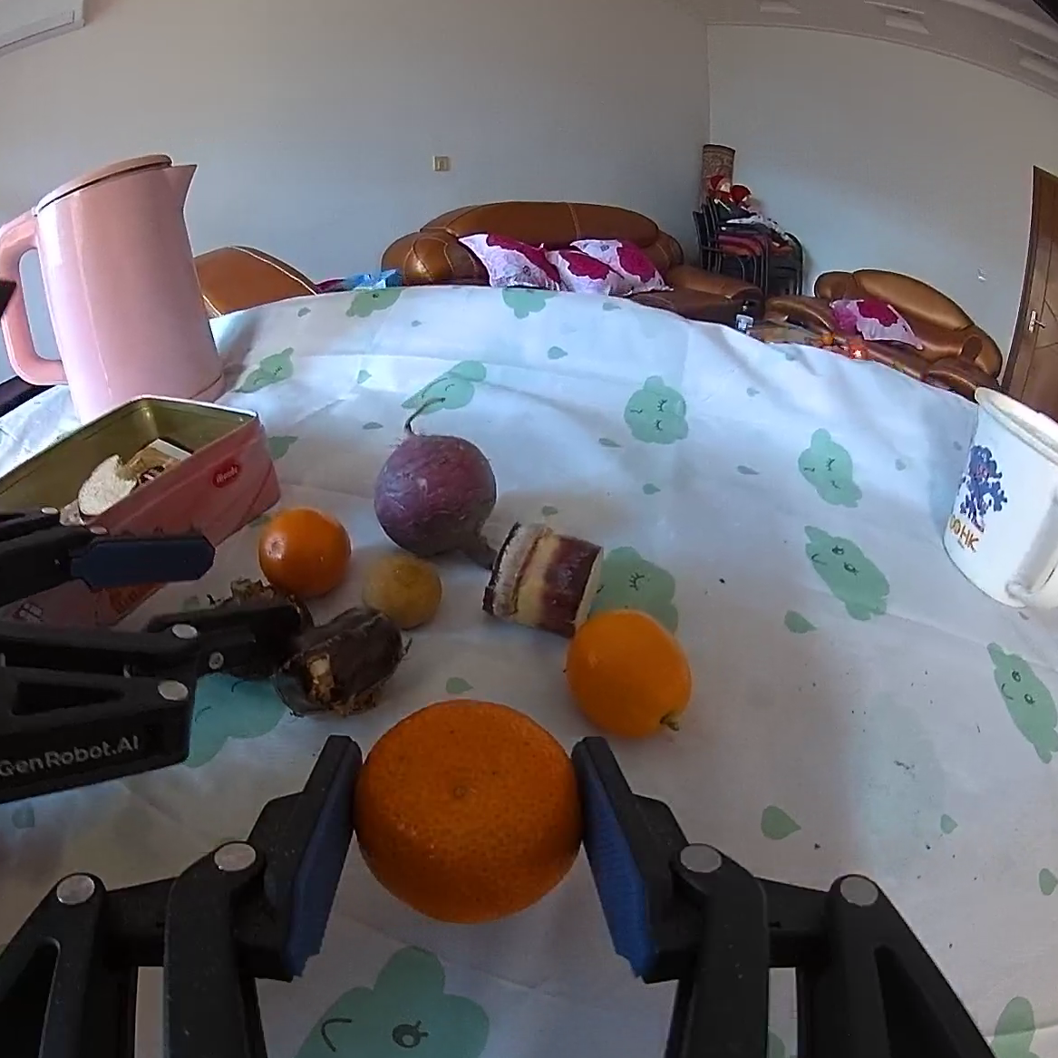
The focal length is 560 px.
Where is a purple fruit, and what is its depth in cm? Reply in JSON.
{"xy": [438, 482], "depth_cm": 20.8}
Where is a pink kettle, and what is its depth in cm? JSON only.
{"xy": [111, 237], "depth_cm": 28.3}
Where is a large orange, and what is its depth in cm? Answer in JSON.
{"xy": [302, 544], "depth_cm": 20.1}
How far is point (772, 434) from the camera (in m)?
0.311
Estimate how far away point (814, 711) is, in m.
0.164
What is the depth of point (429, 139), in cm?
208.9
